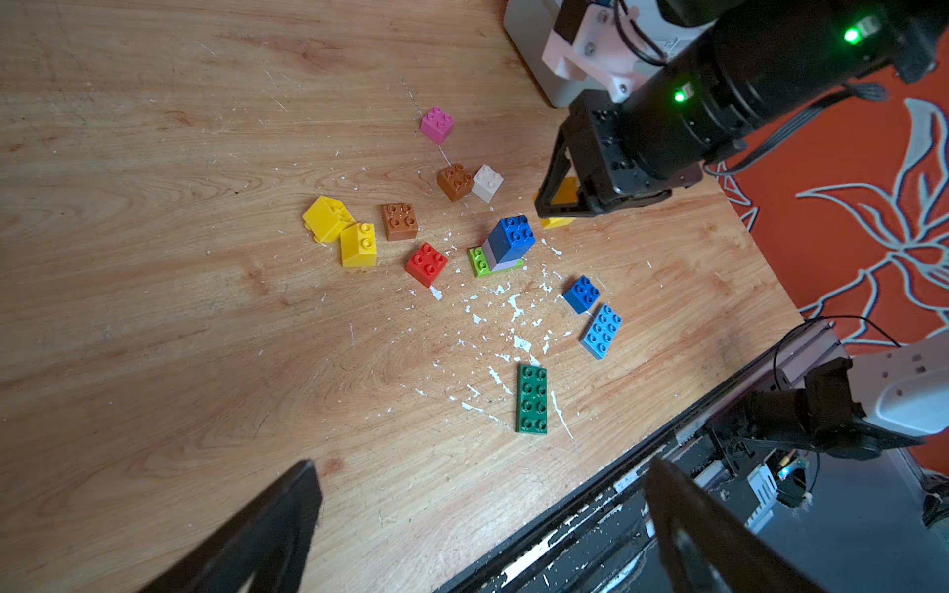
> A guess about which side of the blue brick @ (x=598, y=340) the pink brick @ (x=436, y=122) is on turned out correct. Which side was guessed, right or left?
left
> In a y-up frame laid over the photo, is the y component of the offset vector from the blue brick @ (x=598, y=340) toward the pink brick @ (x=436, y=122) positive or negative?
positive
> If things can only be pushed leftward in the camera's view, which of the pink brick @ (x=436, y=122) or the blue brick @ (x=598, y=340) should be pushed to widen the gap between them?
the pink brick
